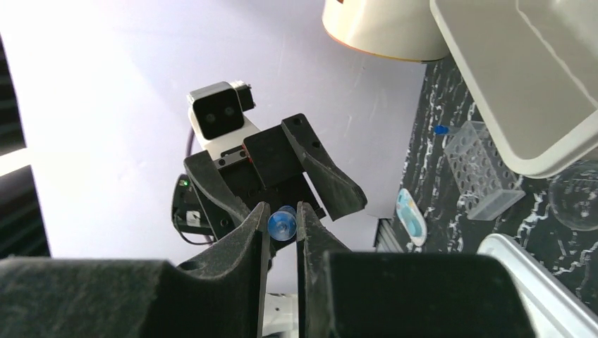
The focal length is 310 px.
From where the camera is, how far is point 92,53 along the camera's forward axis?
0.680 meters

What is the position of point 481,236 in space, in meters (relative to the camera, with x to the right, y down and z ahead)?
(0.281, 0.100, 0.469)

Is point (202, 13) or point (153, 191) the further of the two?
point (153, 191)

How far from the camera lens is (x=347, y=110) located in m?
0.760

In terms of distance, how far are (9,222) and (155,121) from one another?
7.907 ft

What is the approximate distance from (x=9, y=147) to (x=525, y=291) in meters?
2.856

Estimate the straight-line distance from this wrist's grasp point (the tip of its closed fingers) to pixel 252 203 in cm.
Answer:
11.9

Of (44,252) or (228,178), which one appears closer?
(228,178)

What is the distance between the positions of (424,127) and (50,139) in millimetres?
897

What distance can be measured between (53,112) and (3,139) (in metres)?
1.914

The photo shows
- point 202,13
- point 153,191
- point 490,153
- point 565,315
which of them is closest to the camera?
point 565,315

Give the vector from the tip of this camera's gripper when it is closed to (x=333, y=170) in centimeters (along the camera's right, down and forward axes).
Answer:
(3.3, -1.9, 7.6)

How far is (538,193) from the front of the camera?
37.3 centimetres

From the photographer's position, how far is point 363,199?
0.653ft

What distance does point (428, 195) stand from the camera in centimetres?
63.8

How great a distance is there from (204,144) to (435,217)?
0.493m

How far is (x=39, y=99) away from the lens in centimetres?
71.2

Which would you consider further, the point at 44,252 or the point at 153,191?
the point at 44,252

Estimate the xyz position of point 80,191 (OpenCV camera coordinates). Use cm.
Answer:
(-58.5, 5.1, 80.6)

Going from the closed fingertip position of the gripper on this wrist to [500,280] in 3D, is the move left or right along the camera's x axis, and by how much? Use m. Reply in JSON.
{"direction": "right", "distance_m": 0.029}

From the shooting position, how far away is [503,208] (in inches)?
16.60

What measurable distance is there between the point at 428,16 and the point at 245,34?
39.8 centimetres

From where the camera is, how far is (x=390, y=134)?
2.585 feet

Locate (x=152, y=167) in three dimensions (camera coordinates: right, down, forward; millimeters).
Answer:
(-382, -13, 792)

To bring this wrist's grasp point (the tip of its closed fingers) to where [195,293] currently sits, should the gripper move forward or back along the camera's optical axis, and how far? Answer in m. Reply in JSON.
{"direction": "back", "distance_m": 0.103}

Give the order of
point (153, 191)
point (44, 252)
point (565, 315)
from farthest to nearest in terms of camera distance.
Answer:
point (44, 252)
point (153, 191)
point (565, 315)

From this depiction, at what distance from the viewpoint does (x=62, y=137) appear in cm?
74.9
